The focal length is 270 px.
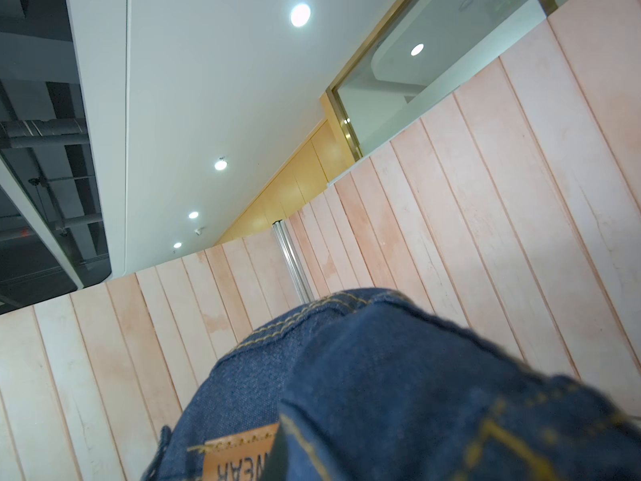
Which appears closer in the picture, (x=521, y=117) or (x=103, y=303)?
(x=521, y=117)

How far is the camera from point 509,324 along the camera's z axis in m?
0.528

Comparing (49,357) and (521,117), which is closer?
(521,117)

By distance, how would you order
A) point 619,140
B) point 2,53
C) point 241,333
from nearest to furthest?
1. point 619,140
2. point 241,333
3. point 2,53

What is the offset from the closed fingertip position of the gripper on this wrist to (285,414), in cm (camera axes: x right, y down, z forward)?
(-0.8, 0.9, 0.1)

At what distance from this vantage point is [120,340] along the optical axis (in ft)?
2.179

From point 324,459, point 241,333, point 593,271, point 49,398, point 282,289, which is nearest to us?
point 324,459

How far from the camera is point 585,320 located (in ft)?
1.462

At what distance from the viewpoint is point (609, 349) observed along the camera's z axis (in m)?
0.428

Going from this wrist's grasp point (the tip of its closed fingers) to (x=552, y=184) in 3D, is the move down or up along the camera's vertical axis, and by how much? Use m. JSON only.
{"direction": "up", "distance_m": 0.134}

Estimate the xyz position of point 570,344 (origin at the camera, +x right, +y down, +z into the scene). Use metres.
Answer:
(0.414, 0.161, 0.464)

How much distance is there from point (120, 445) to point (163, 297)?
0.319 m

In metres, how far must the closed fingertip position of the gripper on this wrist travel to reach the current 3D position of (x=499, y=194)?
0.539

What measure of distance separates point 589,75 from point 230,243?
0.880 m

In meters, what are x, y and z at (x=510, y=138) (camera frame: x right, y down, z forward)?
(0.328, -0.166, 0.474)

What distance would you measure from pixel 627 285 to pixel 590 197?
0.418 ft

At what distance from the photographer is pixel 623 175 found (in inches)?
15.35

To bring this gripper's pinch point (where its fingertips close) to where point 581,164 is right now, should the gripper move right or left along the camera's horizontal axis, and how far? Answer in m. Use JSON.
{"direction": "right", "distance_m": 0.397}

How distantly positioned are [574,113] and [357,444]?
547 millimetres

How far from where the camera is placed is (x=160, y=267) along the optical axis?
762mm

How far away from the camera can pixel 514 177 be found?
1.574 feet

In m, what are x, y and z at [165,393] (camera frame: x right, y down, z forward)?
(-0.394, 0.364, 0.677)

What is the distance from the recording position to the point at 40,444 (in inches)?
21.37

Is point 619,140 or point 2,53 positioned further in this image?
point 2,53

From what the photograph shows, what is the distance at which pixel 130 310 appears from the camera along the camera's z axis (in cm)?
69.4

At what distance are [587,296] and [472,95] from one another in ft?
1.201

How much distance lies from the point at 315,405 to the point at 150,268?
32.54 inches
